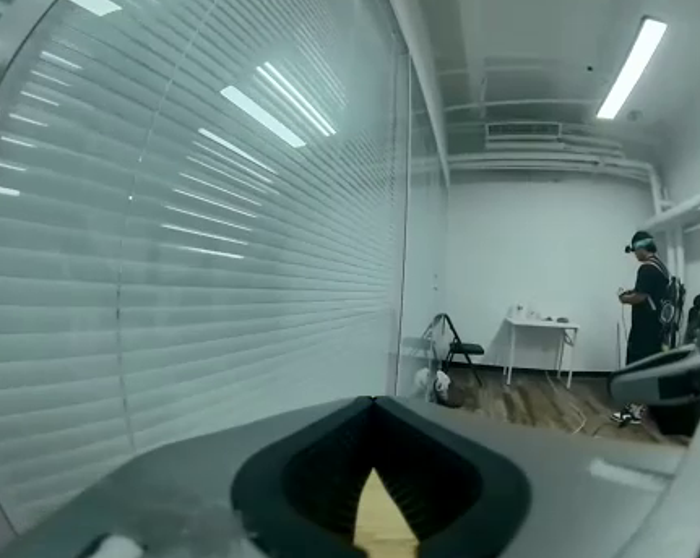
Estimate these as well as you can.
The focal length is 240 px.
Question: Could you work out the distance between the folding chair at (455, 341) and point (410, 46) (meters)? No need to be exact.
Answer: 2.7

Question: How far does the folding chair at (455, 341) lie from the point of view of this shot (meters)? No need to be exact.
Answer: 2.6

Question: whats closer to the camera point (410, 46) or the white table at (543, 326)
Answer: point (410, 46)

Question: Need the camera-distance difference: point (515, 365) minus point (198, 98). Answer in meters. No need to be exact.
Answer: 2.4

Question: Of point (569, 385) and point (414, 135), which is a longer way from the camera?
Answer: point (569, 385)

